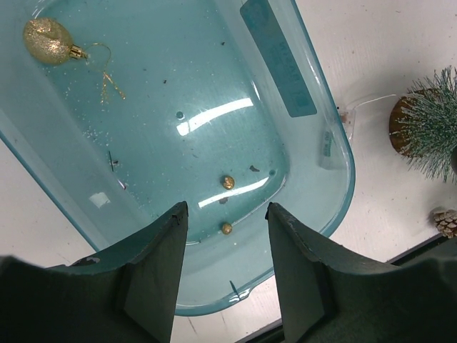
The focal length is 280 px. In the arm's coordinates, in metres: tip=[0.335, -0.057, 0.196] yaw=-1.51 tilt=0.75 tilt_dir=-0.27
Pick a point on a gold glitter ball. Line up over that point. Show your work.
Gold glitter ball: pixel (48, 41)
Going straight down, the gripper lands at: (183, 163)
Error right in the picture ≈ -0.116 m
Error up in the picture ≈ 0.115 m
Picture right, in the arm's axes = (cos(yaw), sin(yaw)) = (cos(-1.51), sin(-1.51)) = (0.061, -0.998)
Picture up, in the arm's axes = (-sin(yaw), cos(yaw)) = (0.998, 0.061)
Move = error right · picture right + error up · picture up = -0.116 · (0.061, -0.998) + 0.115 · (0.998, 0.061) = (0.108, 0.123) m
New position = tip + move = (0.335, -0.057) + (0.108, 0.123) = (0.443, 0.066) m
Length of the move = √(0.108² + 0.123²) = 0.164 m
Lined up before the move (within 0.02 m)? 0.164 ≥ 0.02, so no
